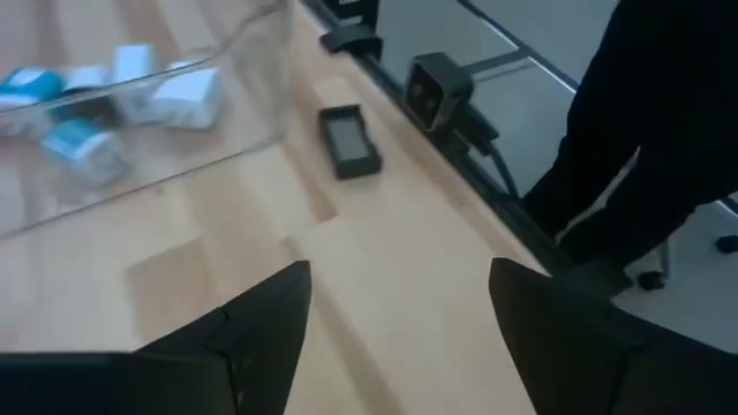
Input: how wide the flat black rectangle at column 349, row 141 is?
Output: 3.6 centimeters
